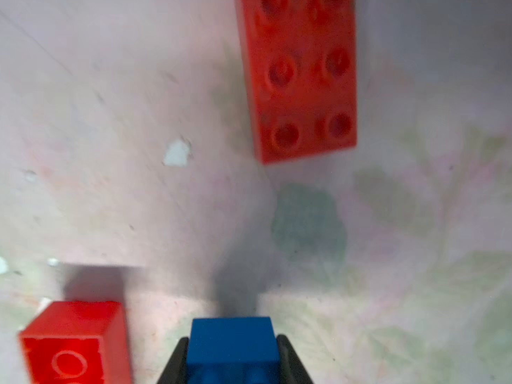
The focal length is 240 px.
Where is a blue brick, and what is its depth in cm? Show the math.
Position in the image: (232, 354)
Edge pixels: (187, 365), (279, 365)
Span in the image = 279 - 187 = 92 px
True span ≈ 3.0 cm
Depth = focal length · true span / span in the image = 240 · 3.0 / 92 = 7.8 cm
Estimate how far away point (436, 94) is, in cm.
9.1
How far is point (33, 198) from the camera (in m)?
0.097
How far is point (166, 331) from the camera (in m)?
0.118
